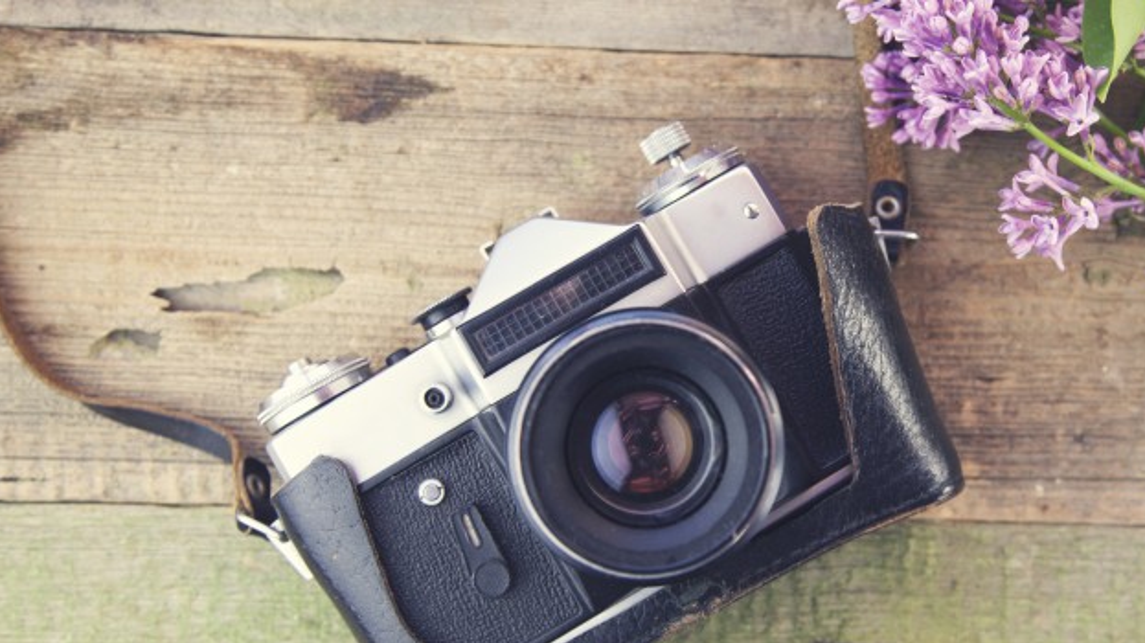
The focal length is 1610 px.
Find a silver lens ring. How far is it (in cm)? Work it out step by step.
Position in the image: (554, 372)
Edges: (510, 445), (782, 434)
Size in the image = √((782 - 510)² + (445 - 434)²) = 272 px
True size ≈ 5.9 cm
Distance = focal length · true size / size in the image = 1610 · 5.9 / 272 = 34.9 cm
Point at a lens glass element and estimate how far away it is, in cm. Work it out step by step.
Position in the image: (644, 445)
Edges: (631, 498), (657, 392)
Size in the image = √((657 - 631)² + (498 - 392)²) = 109 px
True size ≈ 2.5 cm
Distance = focal length · true size / size in the image = 1610 · 2.5 / 109 = 36.9 cm
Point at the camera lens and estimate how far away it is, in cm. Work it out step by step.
Position in the image: (644, 443)
Edges: (508, 451), (780, 439)
Size in the image = √((780 - 508)² + (451 - 439)²) = 272 px
True size ≈ 6.0 cm
Distance = focal length · true size / size in the image = 1610 · 6.0 / 272 = 35.5 cm
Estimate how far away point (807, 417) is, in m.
0.384
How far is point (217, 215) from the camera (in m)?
0.438
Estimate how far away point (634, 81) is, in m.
0.439
